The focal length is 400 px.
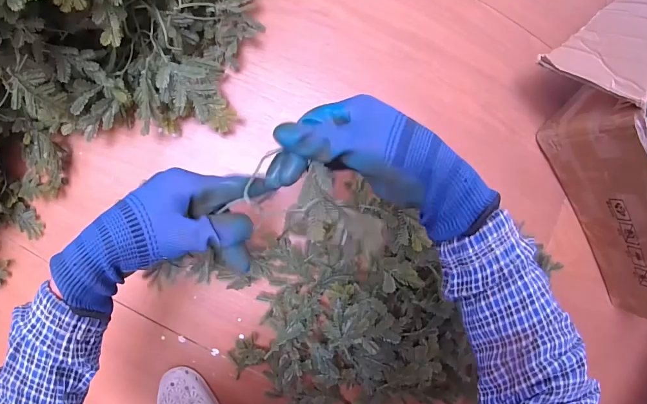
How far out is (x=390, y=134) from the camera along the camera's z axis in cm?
26.7

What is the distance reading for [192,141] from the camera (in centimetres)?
47.8

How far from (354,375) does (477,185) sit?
0.30m

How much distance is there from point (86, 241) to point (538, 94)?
1.837ft

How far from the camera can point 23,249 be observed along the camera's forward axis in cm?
47.3

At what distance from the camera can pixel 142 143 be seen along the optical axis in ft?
1.55

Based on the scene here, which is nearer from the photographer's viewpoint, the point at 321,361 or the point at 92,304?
the point at 92,304

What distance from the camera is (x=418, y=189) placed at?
0.27 metres

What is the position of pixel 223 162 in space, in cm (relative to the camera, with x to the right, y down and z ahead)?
(-12.2, -5.0, 48.3)

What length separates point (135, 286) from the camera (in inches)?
19.05

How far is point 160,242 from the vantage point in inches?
10.05

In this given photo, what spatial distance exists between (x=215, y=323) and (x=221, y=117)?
0.26m

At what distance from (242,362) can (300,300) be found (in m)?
0.12

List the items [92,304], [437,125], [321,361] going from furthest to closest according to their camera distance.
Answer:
[437,125], [321,361], [92,304]

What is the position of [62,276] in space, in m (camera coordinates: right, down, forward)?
(-0.178, 0.047, 0.227)

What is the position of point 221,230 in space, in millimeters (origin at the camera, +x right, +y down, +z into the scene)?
(-79, 22, 300)

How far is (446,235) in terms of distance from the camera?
0.910 feet

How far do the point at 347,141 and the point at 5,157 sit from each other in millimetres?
485

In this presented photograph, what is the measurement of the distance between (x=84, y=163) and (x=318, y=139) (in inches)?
14.74

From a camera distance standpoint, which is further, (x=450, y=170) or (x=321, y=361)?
(x=321, y=361)

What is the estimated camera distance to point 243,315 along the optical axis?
1.575 feet

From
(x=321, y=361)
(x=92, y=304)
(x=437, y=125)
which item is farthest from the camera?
(x=437, y=125)

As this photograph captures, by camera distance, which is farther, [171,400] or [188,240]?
[171,400]
